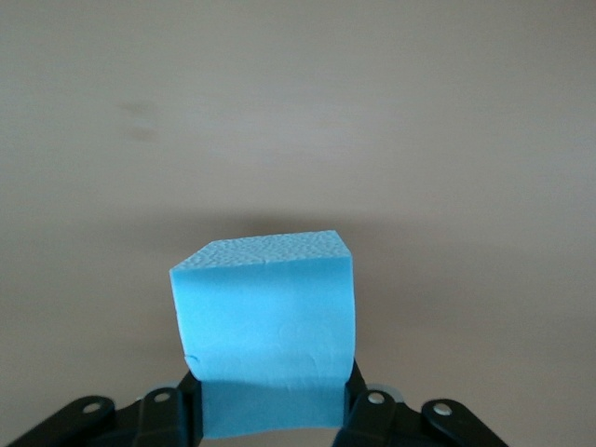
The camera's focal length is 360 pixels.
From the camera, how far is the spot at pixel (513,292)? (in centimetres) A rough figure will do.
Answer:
29 cm
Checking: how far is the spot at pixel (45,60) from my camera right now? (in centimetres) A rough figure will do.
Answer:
24 cm
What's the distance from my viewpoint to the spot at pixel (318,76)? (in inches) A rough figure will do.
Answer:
10 in
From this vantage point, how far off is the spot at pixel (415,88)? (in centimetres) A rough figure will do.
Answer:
26 cm
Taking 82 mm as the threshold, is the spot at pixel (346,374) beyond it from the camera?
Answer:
yep
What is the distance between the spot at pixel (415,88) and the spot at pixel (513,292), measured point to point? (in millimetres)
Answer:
178 mm
